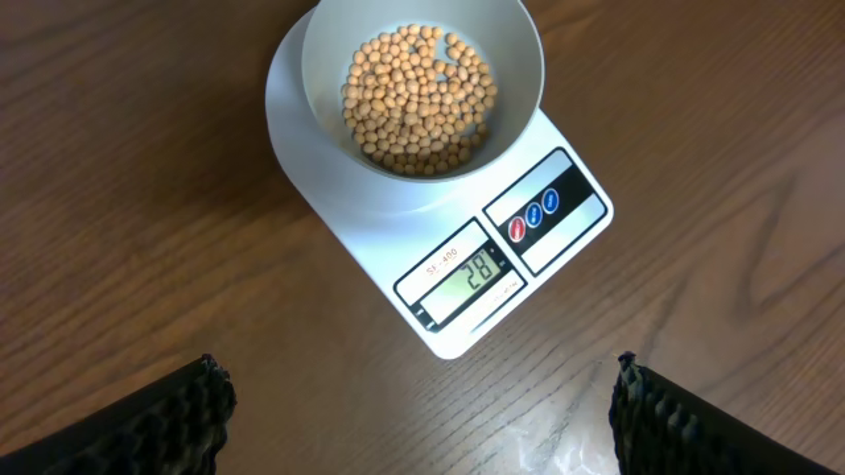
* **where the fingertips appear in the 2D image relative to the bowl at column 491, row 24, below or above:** Below.
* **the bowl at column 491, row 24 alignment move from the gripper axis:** 1.4 inches to the right and 2.9 inches up.
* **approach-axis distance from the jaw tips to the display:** 6.3 inches.
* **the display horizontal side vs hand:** Right.
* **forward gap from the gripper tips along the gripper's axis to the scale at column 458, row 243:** 6.5 inches.
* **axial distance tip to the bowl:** 7.6 inches.
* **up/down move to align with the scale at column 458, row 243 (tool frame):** 1.8 inches down.
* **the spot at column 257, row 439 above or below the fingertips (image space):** Below.
